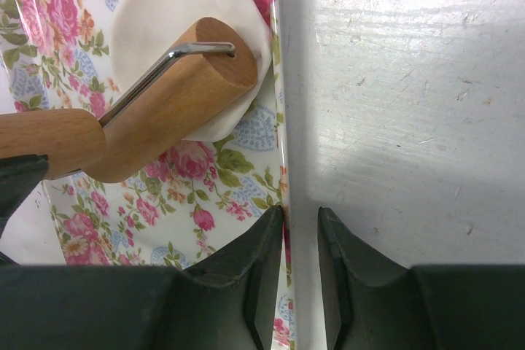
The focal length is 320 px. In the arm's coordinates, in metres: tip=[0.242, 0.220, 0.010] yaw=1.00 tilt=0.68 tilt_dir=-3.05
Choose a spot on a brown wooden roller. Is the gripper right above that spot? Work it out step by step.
Brown wooden roller: at (57, 133)
Going straight down, the gripper lands at: (306, 207)
Gap right in the picture ≈ -0.061 m
Gap up in the picture ≈ 0.044 m
Picture right, in the arm's axes = (cos(yaw), sin(yaw)) = (cos(1.00), sin(1.00)) = (0.540, 0.841)
Picture up, in the arm's axes = (-sin(yaw), cos(yaw)) = (-0.841, 0.540)
Move = gap right × picture right + gap up × picture up = -0.061 × (0.540, 0.841) + 0.044 × (-0.841, 0.540) = (-0.070, -0.028) m
Goal = tip + move = (0.242, 0.220) + (-0.070, -0.028) = (0.172, 0.192) m
Length of the move = √((-0.070)² + (-0.028)²) = 0.075 m
Lined up (within 0.02 m)? 0.075 ≥ 0.02, so no
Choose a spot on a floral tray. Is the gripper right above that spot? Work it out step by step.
Floral tray: at (160, 219)
Going straight down, the gripper lands at: (306, 207)
Gap right in the picture ≈ -0.105 m
Gap up in the picture ≈ -0.031 m
Picture right, in the arm's axes = (cos(yaw), sin(yaw)) = (cos(1.00), sin(1.00)) = (0.540, 0.841)
Picture up, in the arm's axes = (-sin(yaw), cos(yaw)) = (-0.841, 0.540)
Move = gap right × picture right + gap up × picture up = -0.105 × (0.540, 0.841) + (-0.031) × (-0.841, 0.540) = (-0.031, -0.105) m
Goal = tip + move = (0.242, 0.220) + (-0.031, -0.105) = (0.211, 0.115) m
Length of the move = √((-0.031)² + (-0.105)²) = 0.109 m
Lined up (within 0.02 m)? 0.109 ≥ 0.02, so no
